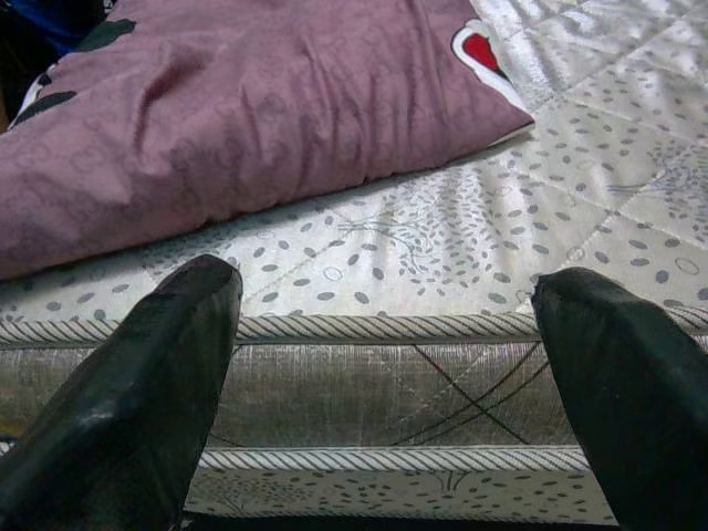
(1) Give me the depth of the surface at x=465, y=249.
Solution: roughly 242mm
(2) How far from the camera would you say the surface at x=562, y=279 is?
Solution: roughly 92mm
(3) Depth of the surface at x=460, y=388 from the viewer?
Solution: roughly 210mm
(4) does the camera sit more than 100mm from the surface at x=229, y=260
Solution: yes
(5) For this photo, is the surface at x=413, y=31 or the surface at x=453, y=371 closer to the camera?
Solution: the surface at x=453, y=371
(6) At what distance from the camera does the surface at x=412, y=16 appear?
Solution: roughly 283mm
